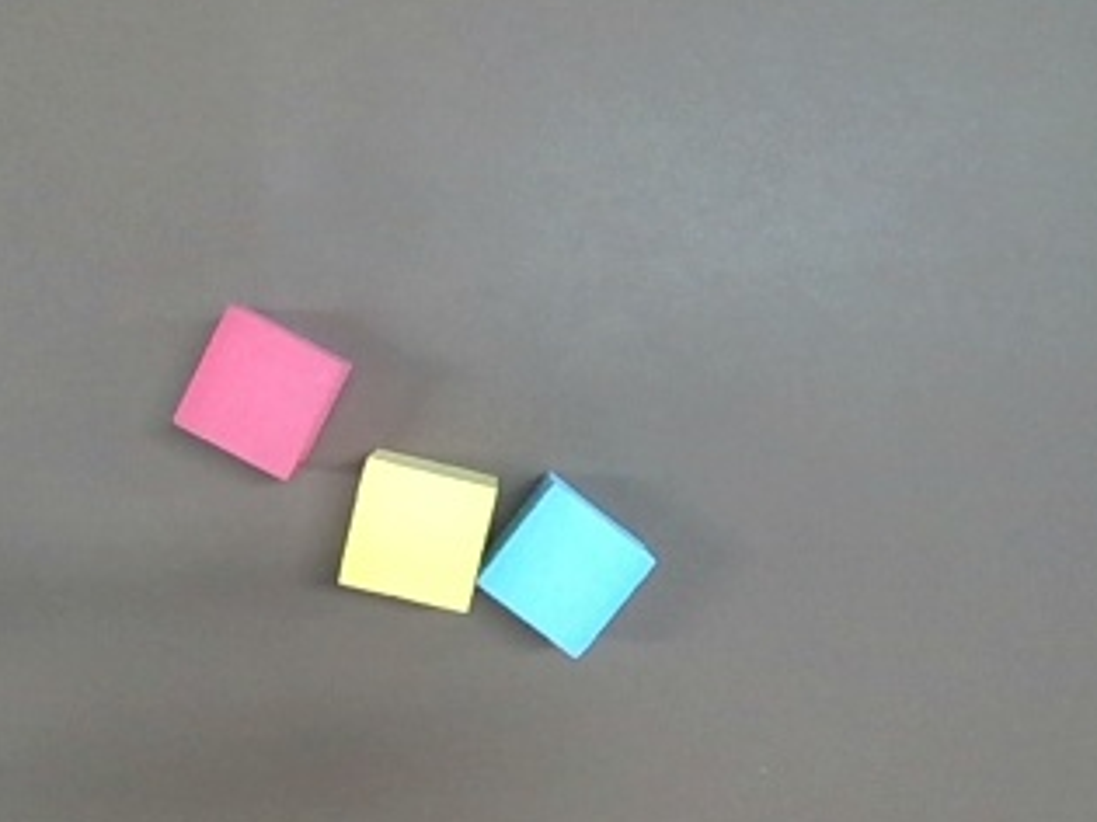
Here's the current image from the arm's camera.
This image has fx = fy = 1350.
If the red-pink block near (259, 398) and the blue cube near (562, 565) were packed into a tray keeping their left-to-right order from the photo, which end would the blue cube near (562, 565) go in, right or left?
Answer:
Right.
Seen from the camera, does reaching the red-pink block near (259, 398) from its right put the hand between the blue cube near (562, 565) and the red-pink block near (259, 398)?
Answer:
Yes.
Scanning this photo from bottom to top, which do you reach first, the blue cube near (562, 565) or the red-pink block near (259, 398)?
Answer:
The blue cube.
